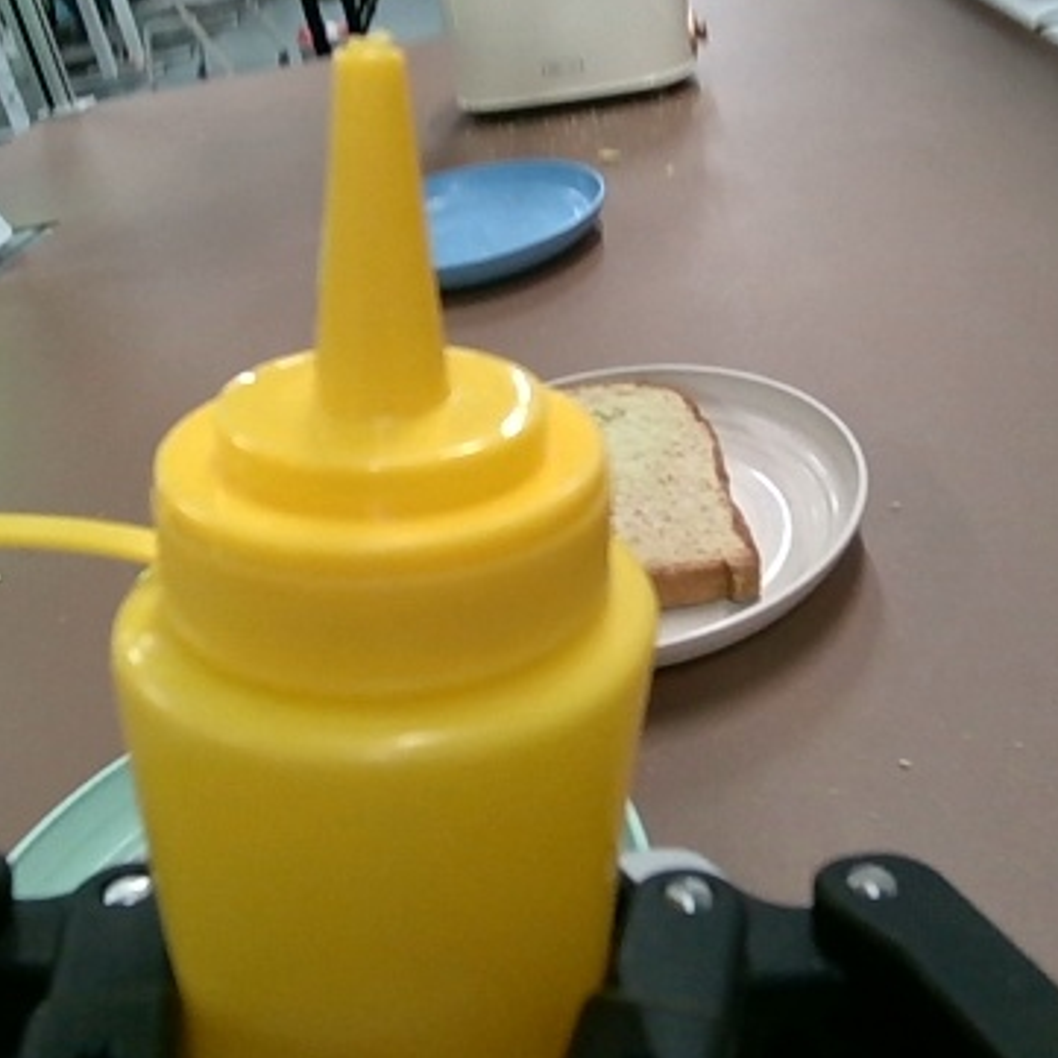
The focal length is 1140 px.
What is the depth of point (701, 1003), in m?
0.094
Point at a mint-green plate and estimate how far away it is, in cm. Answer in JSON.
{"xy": [95, 830], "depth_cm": 35.0}
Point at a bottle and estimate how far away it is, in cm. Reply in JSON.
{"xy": [382, 646], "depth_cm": 8.1}
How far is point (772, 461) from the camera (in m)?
0.472
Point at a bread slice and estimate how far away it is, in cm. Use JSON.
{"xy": [675, 514], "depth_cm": 43.5}
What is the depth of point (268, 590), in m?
0.081
